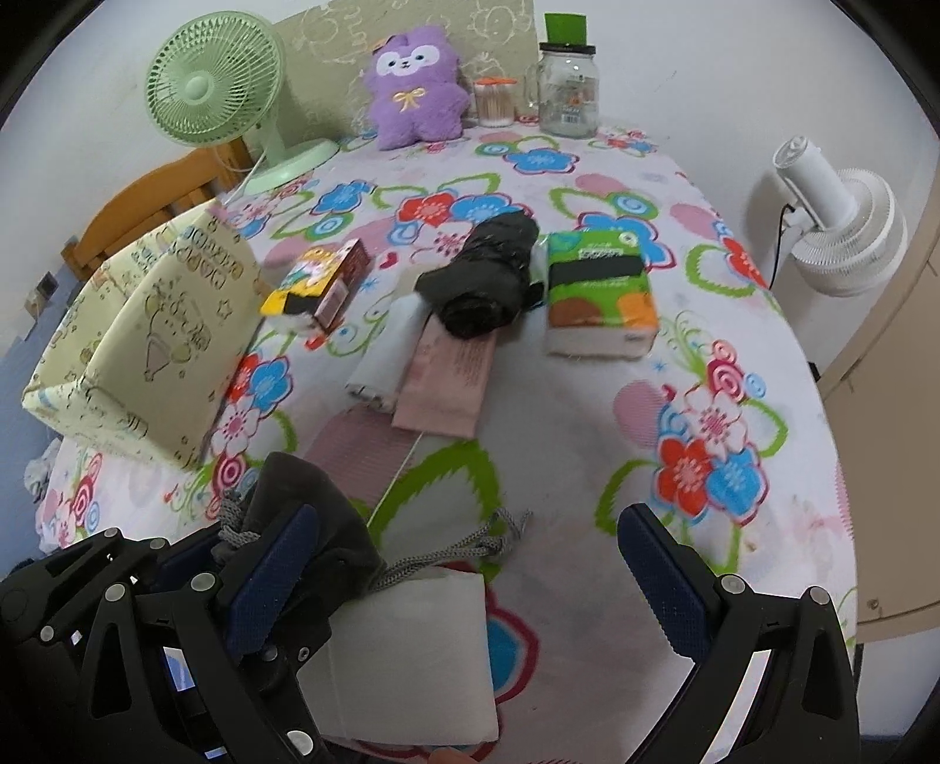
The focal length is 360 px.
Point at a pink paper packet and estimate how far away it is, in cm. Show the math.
Location: (448, 372)
Opposite edges: (408, 369), (485, 388)
Size in the image = sqrt((485 - 408)^2 + (388 - 369)^2) = 79 px
Actual size ≈ 4.0 cm
Depth = focal length * actual size / size in the image = 360 * 4.0 / 79 = 18.2 cm
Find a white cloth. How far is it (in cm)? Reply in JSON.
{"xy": [363, 688], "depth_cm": 11.4}
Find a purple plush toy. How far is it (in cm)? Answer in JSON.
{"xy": [419, 101], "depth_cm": 35.9}
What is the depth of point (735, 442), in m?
0.15
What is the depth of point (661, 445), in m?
0.16
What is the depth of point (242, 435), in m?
0.19
